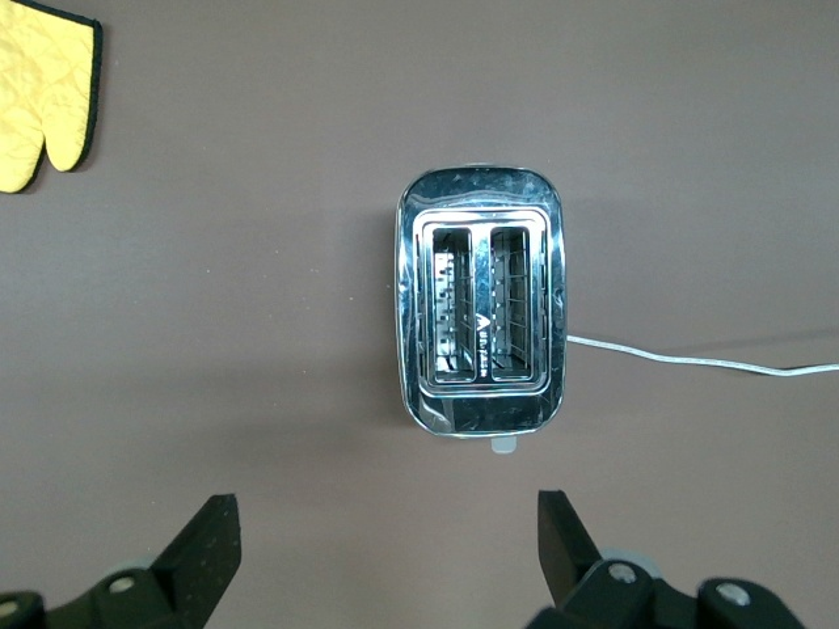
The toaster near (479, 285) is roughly 15.3 cm across.
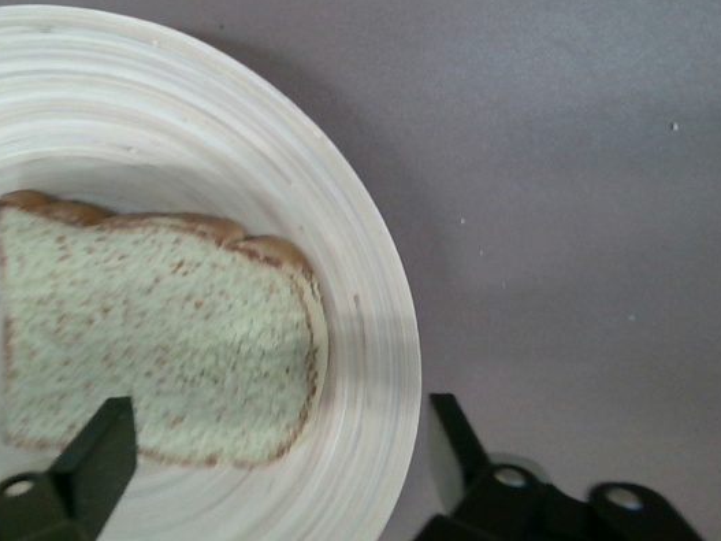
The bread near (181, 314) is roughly 13.0 cm across.
